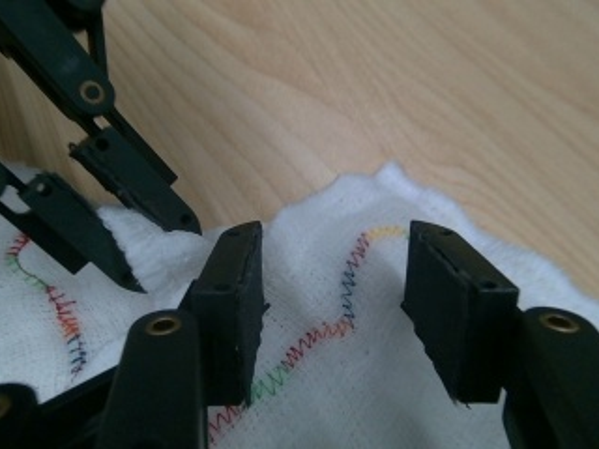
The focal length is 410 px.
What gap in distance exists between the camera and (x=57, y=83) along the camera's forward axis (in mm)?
92

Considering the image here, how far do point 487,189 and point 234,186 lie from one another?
0.308 ft

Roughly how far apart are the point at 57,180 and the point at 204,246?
0.04 metres

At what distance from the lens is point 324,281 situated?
0.312ft

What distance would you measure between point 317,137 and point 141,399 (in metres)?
0.12

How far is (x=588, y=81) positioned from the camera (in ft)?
0.59

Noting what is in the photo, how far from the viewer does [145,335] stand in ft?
0.20

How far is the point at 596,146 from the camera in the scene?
16.4 centimetres

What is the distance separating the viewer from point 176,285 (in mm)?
90

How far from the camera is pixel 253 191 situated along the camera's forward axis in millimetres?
145

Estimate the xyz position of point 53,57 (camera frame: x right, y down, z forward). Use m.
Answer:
(-0.055, -0.038, 0.091)

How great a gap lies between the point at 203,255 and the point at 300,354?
0.102 ft

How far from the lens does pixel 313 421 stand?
0.276ft

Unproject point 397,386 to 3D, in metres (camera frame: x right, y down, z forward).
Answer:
(0.021, 0.035, 0.087)

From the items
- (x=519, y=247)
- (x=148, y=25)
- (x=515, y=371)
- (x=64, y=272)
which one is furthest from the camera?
(x=148, y=25)

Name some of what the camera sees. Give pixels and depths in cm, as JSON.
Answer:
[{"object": "flat cloth", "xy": [345, 373], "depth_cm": 8.8}]

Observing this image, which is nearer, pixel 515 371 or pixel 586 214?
pixel 515 371

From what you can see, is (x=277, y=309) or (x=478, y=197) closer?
(x=277, y=309)
